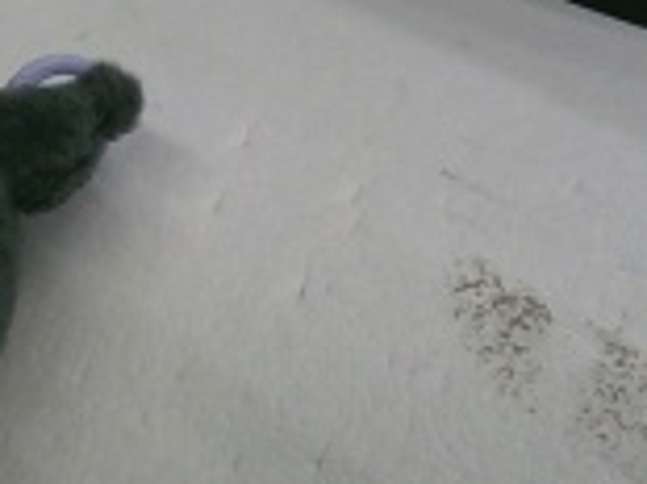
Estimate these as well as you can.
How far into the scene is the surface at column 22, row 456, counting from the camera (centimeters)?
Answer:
~15.1 centimeters
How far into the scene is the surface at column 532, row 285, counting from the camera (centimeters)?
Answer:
~17.8 centimeters
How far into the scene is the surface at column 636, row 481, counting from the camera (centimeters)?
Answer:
~15.5 centimeters
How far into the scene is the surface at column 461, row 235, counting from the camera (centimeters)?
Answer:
~18.6 centimeters
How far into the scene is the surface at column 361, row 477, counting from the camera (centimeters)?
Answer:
~15.2 centimeters
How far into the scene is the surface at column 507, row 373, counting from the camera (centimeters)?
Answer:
~16.6 centimeters
